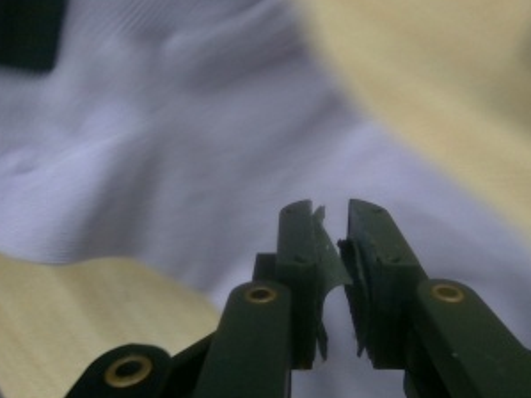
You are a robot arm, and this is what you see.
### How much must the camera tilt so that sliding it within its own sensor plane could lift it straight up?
66°.

